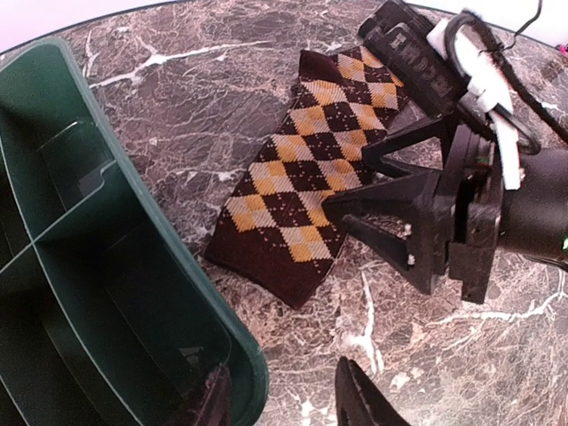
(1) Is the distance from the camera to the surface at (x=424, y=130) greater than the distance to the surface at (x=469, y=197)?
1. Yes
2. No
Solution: 1
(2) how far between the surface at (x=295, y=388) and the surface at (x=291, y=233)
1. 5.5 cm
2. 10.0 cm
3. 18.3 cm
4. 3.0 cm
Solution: 2
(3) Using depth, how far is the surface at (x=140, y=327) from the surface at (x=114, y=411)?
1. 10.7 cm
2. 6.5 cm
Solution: 2
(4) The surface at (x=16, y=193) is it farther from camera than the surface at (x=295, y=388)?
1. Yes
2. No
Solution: 2
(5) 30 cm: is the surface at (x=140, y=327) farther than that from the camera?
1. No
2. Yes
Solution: 1
